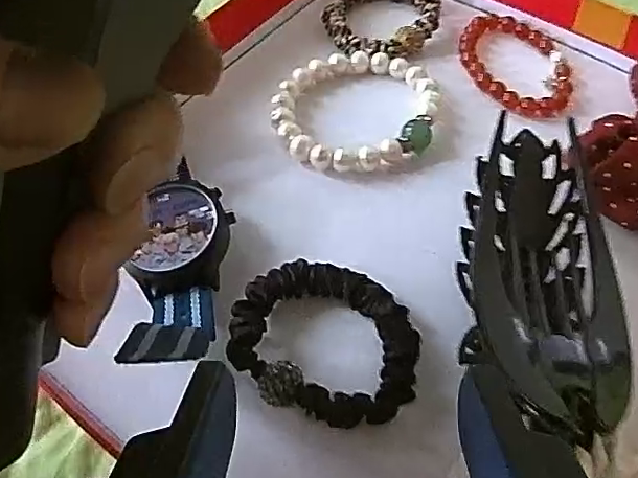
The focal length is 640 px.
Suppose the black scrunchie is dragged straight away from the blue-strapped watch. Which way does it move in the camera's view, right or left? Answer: right
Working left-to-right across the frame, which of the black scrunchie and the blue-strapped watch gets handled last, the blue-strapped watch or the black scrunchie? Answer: the black scrunchie
